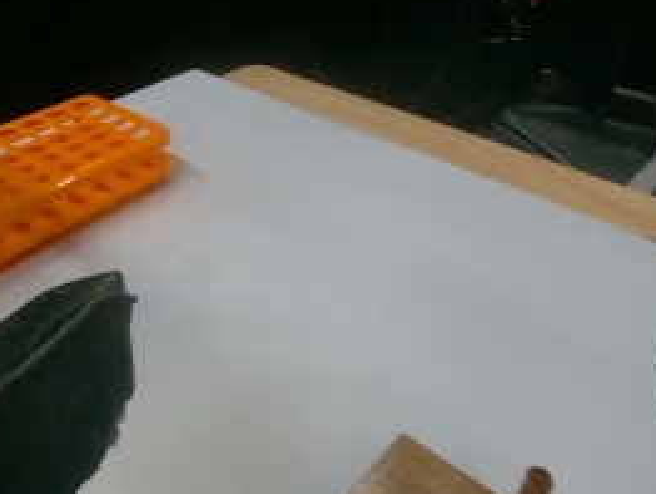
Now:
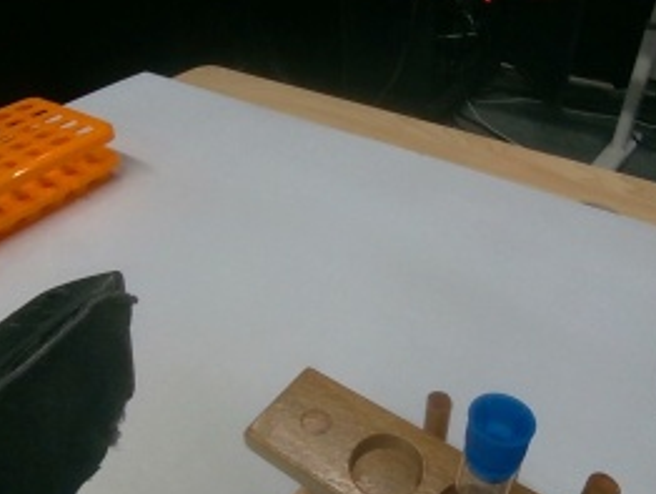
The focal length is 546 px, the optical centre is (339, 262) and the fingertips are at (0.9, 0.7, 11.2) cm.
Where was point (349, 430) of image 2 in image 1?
out of view
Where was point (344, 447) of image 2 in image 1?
out of view
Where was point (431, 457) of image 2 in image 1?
out of view
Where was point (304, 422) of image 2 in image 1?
out of view
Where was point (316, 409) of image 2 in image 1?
[416, 486]
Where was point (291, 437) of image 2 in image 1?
out of view
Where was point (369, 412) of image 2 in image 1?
out of view
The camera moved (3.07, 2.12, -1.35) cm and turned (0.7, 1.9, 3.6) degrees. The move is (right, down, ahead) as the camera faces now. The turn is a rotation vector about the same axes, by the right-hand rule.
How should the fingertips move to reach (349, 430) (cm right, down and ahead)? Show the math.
Match in image 1: out of view, so can't triangulate
Depth ≈ 17.9 cm
Right of the camera = (x − centre x) × depth / focal length = (349 − 339) × 17.9 / 546 = 0.3 cm
Down from the camera = (y − centre y) × depth / focal length = (430 − 262) × 17.9 / 546 = 5.5 cm
From the fingertips = (right, down, depth) − fingertips = (0.3, 5.5, 17.9) − (0.9, 0.7, 11.2) = (-0.6, 4.8, 6.7) cm
Between the fingers? no
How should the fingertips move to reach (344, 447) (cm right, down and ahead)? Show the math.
Match in image 1: out of view, so can't triangulate
Depth ≈ 17.4 cm
Right of the camera = (x − centre x) × depth / focal length = (344 − 339) × 17.4 / 546 = 0.2 cm
Down from the camera = (y − centre y) × depth / focal length = (447 − 262) × 17.4 / 546 = 5.9 cm
From the fingertips = (right, down, depth) − fingertips = (0.2, 5.9, 17.4) − (0.9, 0.7, 11.2) = (-0.7, 5.2, 6.2) cm
Between the fingers? no
